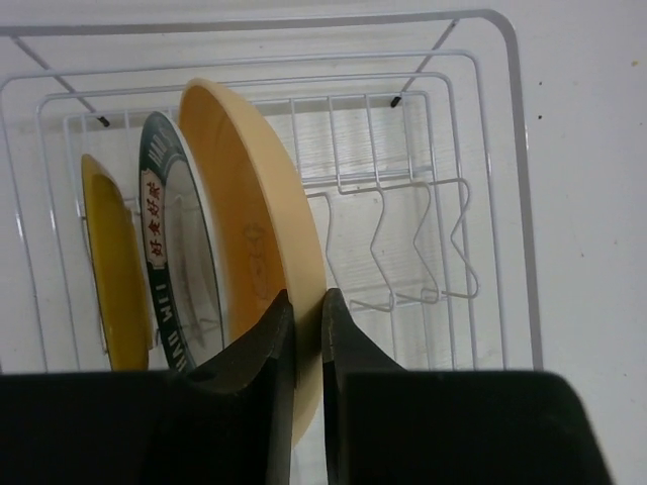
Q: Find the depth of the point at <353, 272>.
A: Roughly 339 millimeters.
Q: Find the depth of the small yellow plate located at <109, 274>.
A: Roughly 191 millimeters.
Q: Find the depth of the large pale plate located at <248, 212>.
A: Roughly 175 millimeters.
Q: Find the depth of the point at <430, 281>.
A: Roughly 350 millimeters.
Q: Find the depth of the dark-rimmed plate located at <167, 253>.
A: Roughly 246 millimeters.
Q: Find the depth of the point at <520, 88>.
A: Roughly 351 millimeters.
